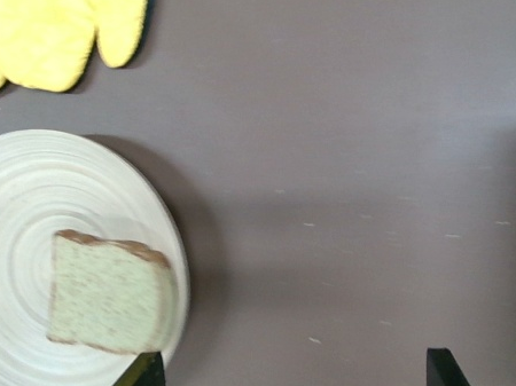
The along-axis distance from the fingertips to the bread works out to 278 mm.
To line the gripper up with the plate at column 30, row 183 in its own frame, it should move 293 mm left and 38 mm up.
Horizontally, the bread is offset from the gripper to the left.
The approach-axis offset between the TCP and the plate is 304 mm.
